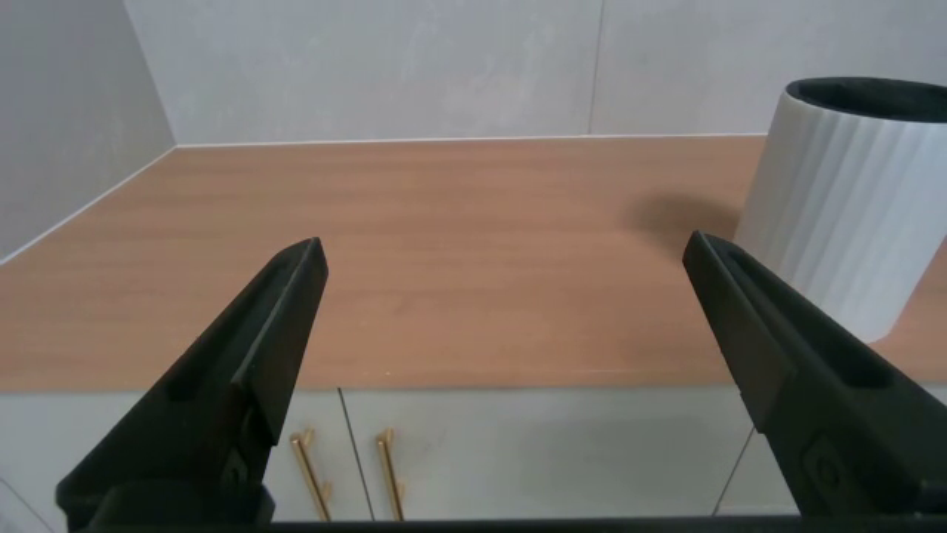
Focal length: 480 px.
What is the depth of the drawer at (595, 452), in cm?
45.5
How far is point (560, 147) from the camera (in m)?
0.811
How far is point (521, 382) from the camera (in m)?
0.375
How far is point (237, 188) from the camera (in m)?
0.687
